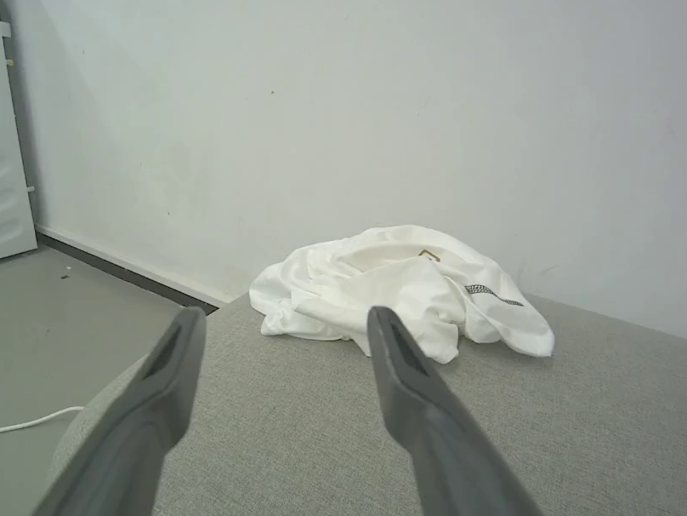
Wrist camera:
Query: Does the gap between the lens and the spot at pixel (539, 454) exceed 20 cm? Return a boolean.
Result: true
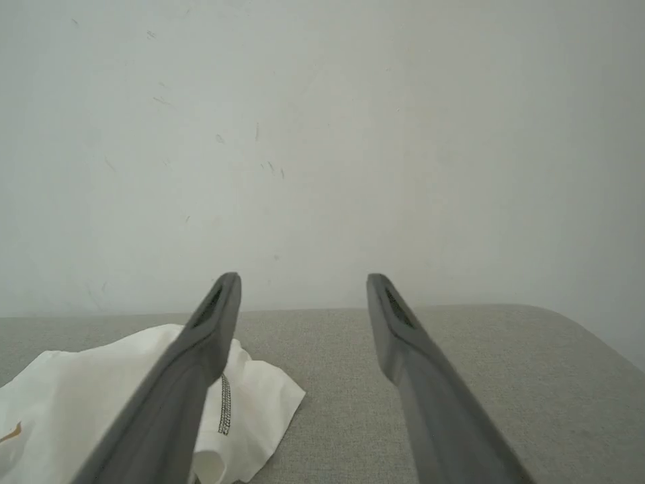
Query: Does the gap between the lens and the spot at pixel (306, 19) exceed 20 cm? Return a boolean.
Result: true
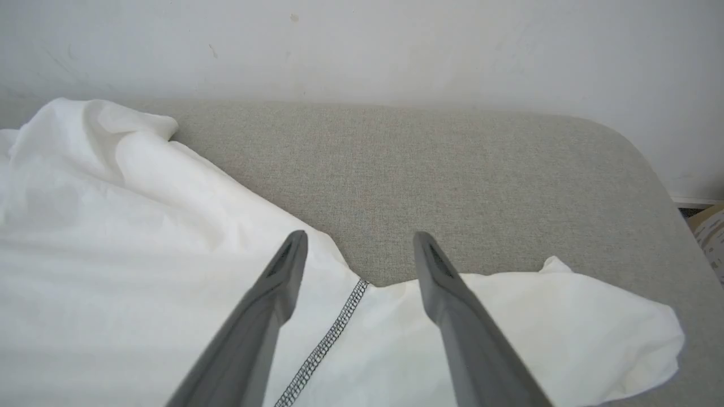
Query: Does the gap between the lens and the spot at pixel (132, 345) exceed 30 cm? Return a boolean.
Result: false
